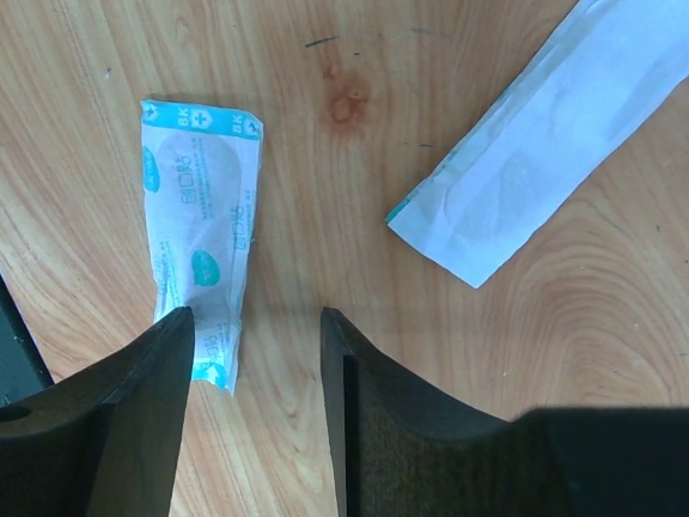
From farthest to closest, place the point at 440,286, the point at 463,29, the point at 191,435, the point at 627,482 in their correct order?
the point at 191,435
the point at 440,286
the point at 463,29
the point at 627,482

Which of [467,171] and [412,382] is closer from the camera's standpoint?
[412,382]

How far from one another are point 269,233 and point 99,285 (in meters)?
0.06

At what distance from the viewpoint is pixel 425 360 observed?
0.16m

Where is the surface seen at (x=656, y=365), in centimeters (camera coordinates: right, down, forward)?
(8.6, 3.0, 15.6)

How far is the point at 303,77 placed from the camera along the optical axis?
0.401 ft

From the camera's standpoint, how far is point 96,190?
13.6 cm

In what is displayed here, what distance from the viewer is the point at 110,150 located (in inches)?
5.15

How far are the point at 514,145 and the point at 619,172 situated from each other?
0.03 m

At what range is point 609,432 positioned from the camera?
0.04m

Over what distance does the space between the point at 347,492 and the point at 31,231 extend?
0.386 feet

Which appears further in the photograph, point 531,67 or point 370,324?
point 370,324

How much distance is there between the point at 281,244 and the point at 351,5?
0.06 metres

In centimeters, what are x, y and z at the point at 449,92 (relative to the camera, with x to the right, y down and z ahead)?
(2.4, -3.9, 12.4)

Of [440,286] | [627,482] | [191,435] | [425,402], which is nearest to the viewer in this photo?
[627,482]

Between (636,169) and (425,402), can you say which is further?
(636,169)

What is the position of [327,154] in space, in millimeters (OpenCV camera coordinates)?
(-5, -26, 131)

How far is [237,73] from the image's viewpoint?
4.80 inches

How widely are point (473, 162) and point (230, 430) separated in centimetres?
11.7

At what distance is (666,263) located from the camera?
5.59 inches

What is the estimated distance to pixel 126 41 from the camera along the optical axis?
0.12 metres

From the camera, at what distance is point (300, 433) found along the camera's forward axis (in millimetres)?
173

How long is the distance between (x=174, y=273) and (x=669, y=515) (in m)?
0.13
